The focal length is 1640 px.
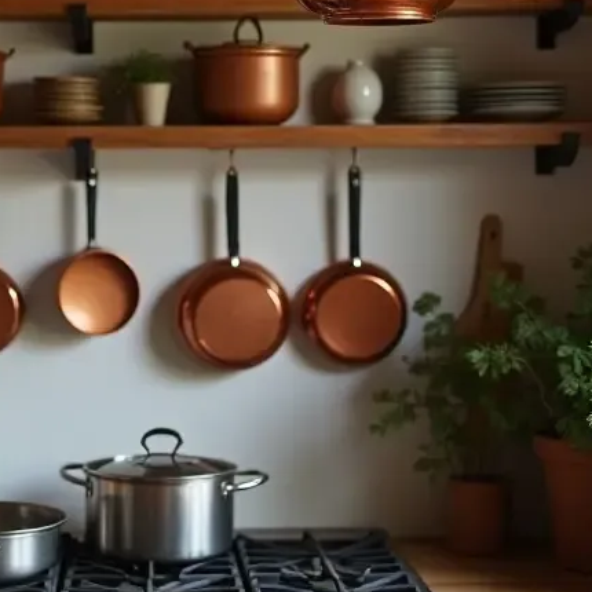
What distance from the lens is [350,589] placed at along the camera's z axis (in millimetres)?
2850

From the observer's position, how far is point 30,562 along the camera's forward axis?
9.30ft

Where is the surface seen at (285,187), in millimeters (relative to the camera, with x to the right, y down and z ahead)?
(-21, -218, 3315)

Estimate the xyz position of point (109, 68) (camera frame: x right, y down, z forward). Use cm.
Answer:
(-37, -46, 325)

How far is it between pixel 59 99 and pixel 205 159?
13.9 inches

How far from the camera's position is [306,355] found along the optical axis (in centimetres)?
333

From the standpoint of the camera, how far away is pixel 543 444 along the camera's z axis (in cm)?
312

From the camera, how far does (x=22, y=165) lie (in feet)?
10.7

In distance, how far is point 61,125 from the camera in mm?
3096

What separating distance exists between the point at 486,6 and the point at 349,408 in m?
0.85

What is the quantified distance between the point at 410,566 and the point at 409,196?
0.74m

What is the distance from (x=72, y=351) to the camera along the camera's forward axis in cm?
329

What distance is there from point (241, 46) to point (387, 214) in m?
0.48

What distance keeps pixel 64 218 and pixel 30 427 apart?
1.39 ft

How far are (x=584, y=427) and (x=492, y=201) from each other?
0.57 m

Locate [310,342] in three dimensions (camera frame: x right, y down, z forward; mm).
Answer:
(28, 91, 3325)

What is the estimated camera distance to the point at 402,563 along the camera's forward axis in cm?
304

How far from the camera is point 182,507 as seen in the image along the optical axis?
293 cm
